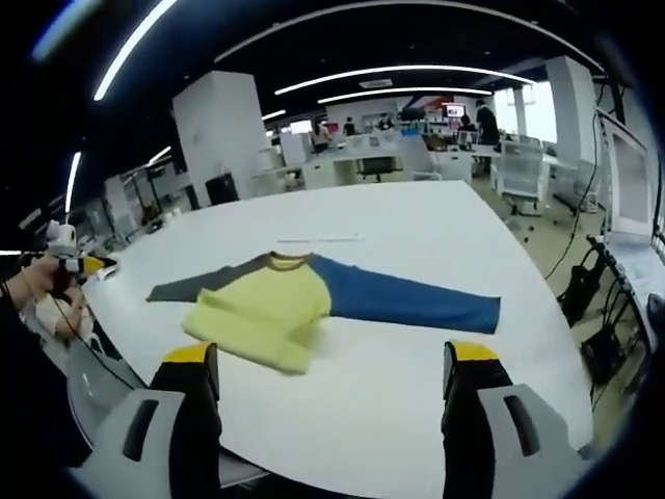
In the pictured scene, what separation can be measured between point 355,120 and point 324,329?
667.2cm

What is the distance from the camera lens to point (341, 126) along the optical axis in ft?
19.227

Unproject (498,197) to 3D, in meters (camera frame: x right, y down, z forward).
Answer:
(2.431, -0.751, 2.420)

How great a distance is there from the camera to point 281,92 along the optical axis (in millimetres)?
4283

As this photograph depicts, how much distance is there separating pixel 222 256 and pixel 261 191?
9.146 feet

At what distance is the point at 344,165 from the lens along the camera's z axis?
2.715 m

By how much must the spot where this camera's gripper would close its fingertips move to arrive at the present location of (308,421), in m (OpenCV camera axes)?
(-0.039, 0.167, 0.091)

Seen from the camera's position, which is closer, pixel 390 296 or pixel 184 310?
pixel 390 296

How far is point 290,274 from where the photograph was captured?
0.523 metres

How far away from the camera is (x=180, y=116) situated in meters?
2.482

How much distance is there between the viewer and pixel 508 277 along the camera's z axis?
13.76 inches

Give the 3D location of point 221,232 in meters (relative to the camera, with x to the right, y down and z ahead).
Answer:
(-0.489, -0.076, 0.917)

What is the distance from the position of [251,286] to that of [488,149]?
2930 mm

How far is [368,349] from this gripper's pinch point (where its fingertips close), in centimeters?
21.1

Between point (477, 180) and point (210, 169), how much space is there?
14.724 ft

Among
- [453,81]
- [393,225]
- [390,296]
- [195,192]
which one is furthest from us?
[453,81]

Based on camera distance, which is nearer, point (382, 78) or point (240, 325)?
point (240, 325)

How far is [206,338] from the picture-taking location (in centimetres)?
36.8

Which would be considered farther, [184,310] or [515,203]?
[515,203]

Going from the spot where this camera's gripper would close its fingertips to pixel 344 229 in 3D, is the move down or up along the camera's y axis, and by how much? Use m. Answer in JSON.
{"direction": "up", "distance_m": 0.118}

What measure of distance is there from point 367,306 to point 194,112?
12.022ft

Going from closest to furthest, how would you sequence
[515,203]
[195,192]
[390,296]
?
1. [390,296]
2. [515,203]
3. [195,192]

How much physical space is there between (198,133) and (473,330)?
12.147 ft

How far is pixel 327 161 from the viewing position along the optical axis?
7.815 feet

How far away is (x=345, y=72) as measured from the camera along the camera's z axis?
12.239 ft

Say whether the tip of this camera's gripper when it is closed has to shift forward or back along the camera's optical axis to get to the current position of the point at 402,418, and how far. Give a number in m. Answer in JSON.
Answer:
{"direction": "forward", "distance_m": 0.072}

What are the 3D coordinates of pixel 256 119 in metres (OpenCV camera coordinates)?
(-1.233, -2.191, 3.096)
